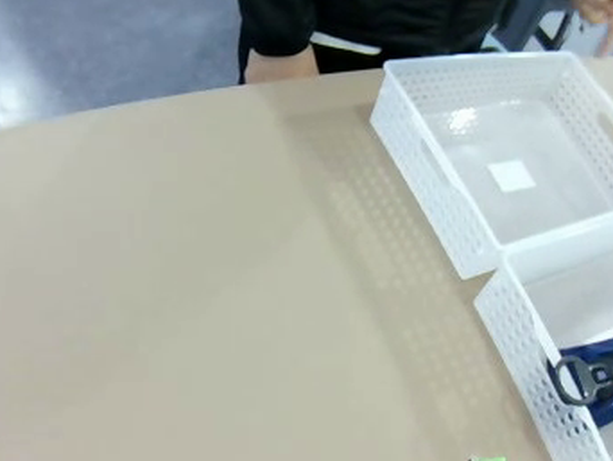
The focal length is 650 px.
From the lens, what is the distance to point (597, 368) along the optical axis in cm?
48.1

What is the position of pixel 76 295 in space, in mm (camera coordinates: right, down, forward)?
(-176, 48, 475)

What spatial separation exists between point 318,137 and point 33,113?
51.70 inches

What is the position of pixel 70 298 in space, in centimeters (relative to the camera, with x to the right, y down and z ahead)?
(-17.9, 5.0, 47.2)

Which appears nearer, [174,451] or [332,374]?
[174,451]

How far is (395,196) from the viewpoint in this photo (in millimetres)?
619

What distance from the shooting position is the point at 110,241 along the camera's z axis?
508 mm

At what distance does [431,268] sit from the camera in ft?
1.922

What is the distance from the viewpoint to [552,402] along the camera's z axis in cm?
49.9

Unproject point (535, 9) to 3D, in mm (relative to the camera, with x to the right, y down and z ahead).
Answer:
(699, -678, 1831)

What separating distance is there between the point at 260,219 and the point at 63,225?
0.548ft

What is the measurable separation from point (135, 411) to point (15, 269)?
0.486 ft

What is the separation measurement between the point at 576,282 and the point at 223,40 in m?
1.627

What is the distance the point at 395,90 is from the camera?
1.956 ft

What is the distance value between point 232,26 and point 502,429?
181.1 cm

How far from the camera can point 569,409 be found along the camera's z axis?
47.8cm

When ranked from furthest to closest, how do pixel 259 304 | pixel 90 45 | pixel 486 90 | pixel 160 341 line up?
pixel 90 45, pixel 486 90, pixel 259 304, pixel 160 341

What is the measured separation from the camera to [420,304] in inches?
22.12

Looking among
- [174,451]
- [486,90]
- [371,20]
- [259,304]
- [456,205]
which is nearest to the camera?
[174,451]

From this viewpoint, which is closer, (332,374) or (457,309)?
(332,374)

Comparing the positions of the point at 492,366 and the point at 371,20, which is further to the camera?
the point at 371,20

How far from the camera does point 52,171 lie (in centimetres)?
52.8

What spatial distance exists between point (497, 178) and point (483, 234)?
155mm
